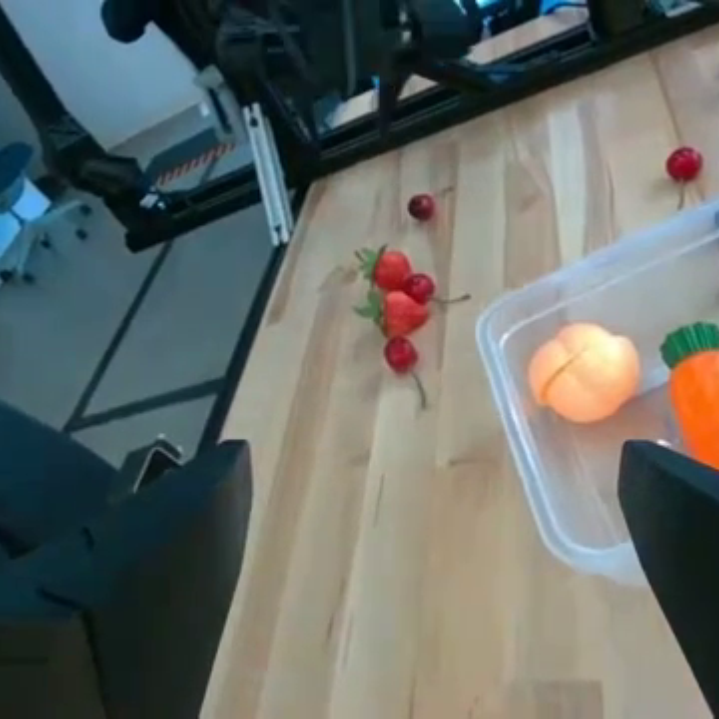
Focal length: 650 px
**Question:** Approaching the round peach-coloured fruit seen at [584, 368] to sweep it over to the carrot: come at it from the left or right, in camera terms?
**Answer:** Left.

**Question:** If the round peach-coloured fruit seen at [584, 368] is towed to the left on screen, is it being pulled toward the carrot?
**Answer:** No.

